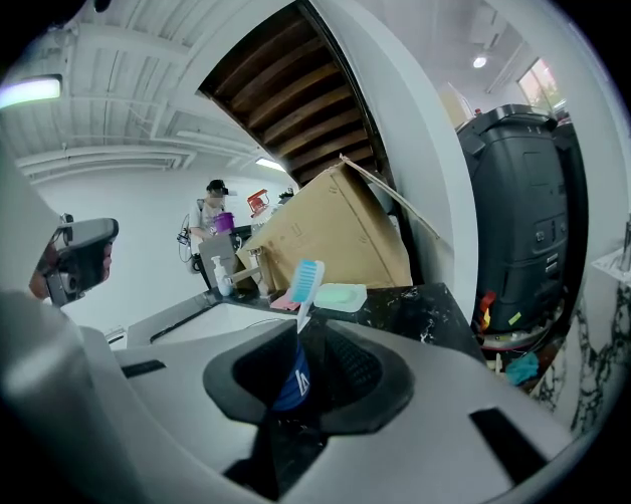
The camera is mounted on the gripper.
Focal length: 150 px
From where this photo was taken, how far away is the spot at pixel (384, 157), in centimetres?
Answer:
About 193.2 centimetres from the camera.
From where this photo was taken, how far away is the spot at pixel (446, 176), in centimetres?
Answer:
About 37.1 centimetres from the camera.
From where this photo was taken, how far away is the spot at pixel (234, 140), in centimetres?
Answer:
About 194.1 centimetres from the camera.
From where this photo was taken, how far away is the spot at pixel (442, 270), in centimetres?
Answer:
About 57.2 centimetres from the camera.
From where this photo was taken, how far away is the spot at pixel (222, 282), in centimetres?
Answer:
About 57.8 centimetres from the camera.
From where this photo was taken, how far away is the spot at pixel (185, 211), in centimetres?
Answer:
About 193.3 centimetres from the camera.
